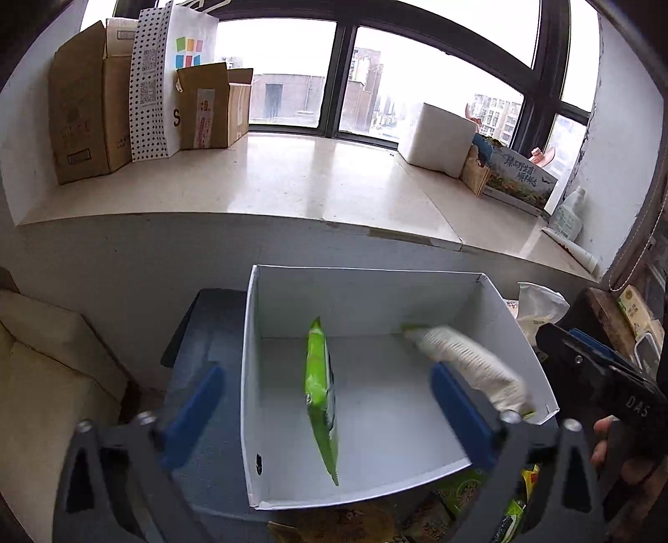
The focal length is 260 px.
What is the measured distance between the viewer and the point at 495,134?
2.218 ft

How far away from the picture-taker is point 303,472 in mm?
208

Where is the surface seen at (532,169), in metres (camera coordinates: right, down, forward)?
(0.574, -0.340, 0.496)

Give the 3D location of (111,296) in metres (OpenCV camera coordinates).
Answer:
(-0.424, 0.013, 0.365)

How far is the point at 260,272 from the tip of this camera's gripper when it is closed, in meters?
0.14

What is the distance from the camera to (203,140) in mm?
470

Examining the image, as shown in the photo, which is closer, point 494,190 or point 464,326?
point 464,326

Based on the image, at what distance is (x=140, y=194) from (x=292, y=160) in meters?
0.30

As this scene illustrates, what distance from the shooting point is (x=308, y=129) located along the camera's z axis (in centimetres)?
68.4

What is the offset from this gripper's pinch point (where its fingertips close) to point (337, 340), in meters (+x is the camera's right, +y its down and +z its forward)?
(0.010, 0.032, 0.199)

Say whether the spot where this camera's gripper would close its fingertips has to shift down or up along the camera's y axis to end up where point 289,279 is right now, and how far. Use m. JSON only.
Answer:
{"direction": "up", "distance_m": 0.045}

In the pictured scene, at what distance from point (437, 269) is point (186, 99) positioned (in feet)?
2.05

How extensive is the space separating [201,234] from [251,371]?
0.656ft

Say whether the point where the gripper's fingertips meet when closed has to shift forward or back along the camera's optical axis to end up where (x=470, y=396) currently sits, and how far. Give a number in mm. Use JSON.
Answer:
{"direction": "back", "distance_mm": 52}

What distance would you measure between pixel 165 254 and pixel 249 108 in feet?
1.83

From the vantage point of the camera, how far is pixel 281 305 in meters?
0.28

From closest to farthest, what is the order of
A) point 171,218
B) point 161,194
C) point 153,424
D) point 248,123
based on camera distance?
point 153,424 < point 171,218 < point 161,194 < point 248,123

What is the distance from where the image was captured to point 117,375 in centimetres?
55.7

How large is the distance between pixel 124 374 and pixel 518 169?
4.358 ft

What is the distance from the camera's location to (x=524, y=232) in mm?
448

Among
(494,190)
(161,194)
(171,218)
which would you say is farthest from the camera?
(494,190)

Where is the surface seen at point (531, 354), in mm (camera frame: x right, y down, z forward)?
(223, 72, 212)

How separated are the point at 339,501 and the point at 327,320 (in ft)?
0.70

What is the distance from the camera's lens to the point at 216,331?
0.32 meters

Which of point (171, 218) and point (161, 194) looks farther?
point (161, 194)

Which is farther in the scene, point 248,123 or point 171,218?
point 248,123

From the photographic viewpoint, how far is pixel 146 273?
1.100ft
